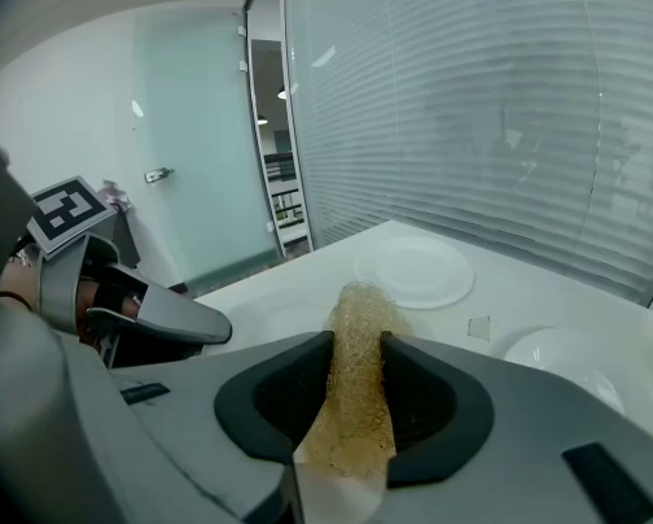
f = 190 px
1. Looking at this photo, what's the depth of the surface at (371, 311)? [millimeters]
Around 115 millimeters
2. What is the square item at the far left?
It is a black and white patterned marker.
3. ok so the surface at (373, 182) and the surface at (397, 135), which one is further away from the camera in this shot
The surface at (373, 182)
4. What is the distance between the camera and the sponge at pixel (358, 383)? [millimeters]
Around 103 millimeters
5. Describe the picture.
A gripper holds a yellowish-brown, porous, sponge-like object over a white table with white plates, with a glass wall with blinds and a frosted glass door behind.
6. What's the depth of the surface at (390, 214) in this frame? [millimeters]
Around 477 millimeters
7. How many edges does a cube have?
Twelve edges
